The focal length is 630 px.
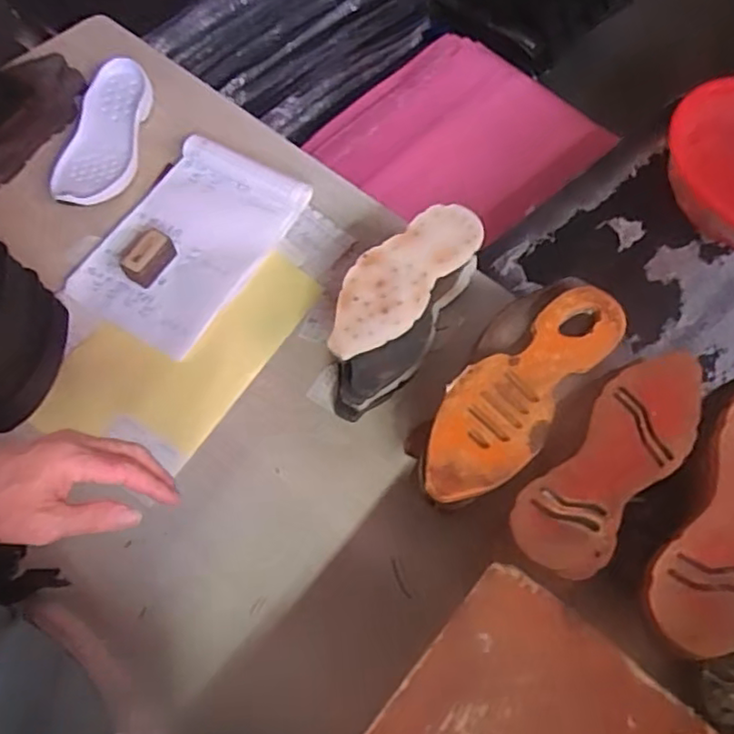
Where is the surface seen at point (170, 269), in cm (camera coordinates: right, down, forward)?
(-26.4, -13.1, 84.7)

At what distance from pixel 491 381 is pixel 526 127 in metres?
1.211

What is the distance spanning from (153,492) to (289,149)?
0.645m

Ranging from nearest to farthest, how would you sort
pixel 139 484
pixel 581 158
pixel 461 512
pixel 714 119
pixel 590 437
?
pixel 139 484
pixel 590 437
pixel 461 512
pixel 714 119
pixel 581 158

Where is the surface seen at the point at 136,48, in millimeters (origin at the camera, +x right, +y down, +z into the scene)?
(-372, -514, 1019)

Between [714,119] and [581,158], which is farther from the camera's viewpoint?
[581,158]

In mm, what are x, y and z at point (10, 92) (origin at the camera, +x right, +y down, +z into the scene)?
(-521, -401, 922)

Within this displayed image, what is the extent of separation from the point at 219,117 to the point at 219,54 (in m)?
0.456

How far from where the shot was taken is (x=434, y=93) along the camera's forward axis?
1665 millimetres

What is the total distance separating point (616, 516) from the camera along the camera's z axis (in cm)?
59.2

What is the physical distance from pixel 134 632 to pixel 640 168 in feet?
4.190

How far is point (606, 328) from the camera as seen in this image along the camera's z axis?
26.97 inches

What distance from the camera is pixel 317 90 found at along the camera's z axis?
167.7 cm

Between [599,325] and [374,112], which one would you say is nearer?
[599,325]

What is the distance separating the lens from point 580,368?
662 millimetres

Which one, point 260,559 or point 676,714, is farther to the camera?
point 260,559

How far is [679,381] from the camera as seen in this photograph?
649mm

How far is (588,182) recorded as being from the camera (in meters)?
1.324

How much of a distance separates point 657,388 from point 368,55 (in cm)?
139.0

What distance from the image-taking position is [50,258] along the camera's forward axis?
0.860 m

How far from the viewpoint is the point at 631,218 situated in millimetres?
1292

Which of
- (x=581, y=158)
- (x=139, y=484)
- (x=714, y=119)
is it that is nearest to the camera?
(x=139, y=484)

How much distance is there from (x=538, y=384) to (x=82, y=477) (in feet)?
1.413
